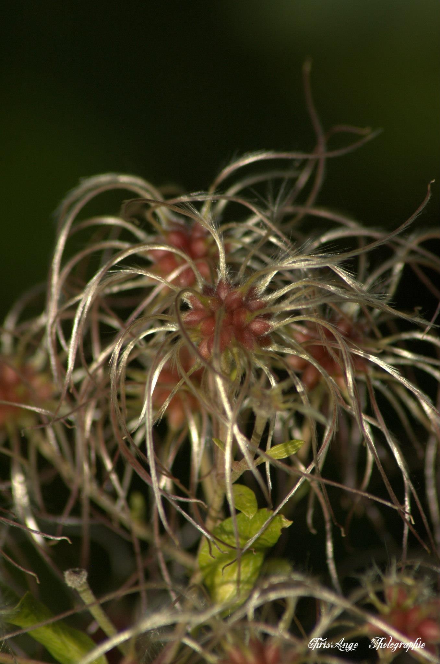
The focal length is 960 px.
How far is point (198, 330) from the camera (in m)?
0.10
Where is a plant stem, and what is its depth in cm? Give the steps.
Location: (92, 603)
Edge pixels: (69, 570), (126, 655)
Size in pixels = √((126 - 69)² + (655 - 570)²) = 102 px
Actual size ≈ 1.1 cm
Depth = focal length · actual size / size in pixels = 960 · 1.1 / 102 = 10.4 cm
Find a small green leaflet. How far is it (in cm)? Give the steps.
Location: (226, 560)
Edge pixels: (211, 597), (267, 509)
Size in pixels = √((267 - 211)² + (597 - 509)²) = 104 px
Actual size ≈ 1.1 cm
Depth = focal length · actual size / size in pixels = 960 · 1.1 / 104 = 10.2 cm
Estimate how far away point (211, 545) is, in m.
0.10
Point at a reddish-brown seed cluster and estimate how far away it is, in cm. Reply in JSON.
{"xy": [228, 319], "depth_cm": 10.3}
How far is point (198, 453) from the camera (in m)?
0.12
